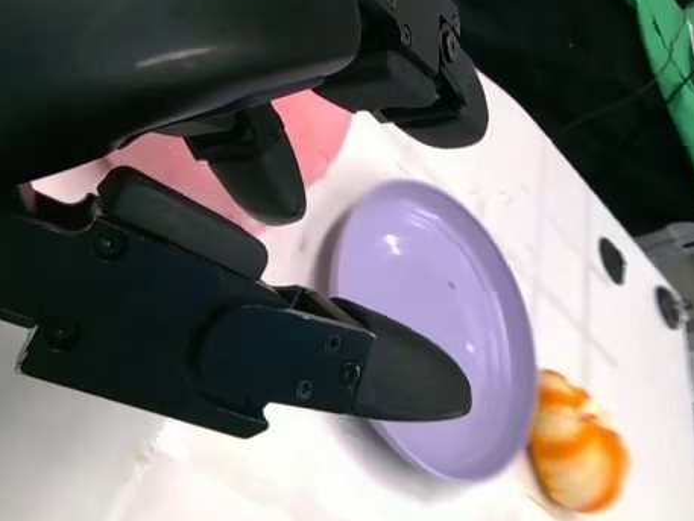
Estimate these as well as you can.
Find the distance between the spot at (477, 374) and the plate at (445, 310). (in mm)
51 mm
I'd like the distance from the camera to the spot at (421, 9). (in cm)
13.2 cm
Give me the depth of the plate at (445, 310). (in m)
0.430 m
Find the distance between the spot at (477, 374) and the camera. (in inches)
17.0 in
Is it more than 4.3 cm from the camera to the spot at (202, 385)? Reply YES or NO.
YES
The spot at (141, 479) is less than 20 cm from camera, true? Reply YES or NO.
NO
